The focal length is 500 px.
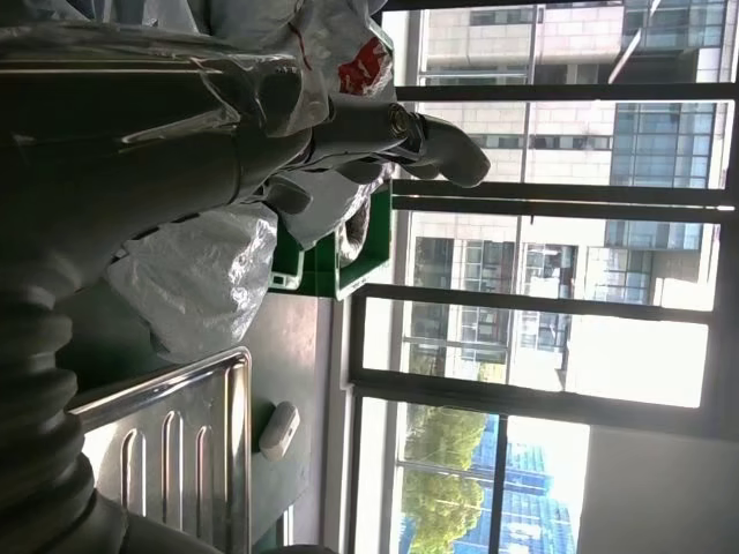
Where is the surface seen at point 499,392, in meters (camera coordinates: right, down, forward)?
(0.591, 0.525, 2.233)

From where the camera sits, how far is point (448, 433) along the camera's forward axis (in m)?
2.386

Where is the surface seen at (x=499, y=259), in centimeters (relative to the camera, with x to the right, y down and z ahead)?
(59.4, -8.1, 225.3)

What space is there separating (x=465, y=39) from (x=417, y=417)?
5.884ft

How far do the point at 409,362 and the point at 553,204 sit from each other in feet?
3.223

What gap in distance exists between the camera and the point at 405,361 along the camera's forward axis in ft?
7.875

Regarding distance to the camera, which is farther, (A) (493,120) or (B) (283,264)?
(A) (493,120)

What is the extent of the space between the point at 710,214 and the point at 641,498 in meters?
1.211

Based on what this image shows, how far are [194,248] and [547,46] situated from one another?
2280mm

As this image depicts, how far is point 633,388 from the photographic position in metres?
2.085

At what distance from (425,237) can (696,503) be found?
1607 millimetres

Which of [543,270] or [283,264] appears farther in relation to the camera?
[543,270]

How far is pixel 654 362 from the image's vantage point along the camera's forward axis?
6.737 feet

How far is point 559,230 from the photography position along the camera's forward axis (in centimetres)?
216.1

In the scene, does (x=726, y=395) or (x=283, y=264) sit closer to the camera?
(x=283, y=264)

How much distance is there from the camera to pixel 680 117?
197.9 centimetres

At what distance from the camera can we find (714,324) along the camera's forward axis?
1.960m

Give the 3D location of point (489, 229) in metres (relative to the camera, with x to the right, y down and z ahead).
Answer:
(0.549, -0.219, 2.268)

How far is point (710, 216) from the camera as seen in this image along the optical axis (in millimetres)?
1941

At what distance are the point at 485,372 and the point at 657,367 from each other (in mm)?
728

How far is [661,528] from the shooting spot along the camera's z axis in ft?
6.542
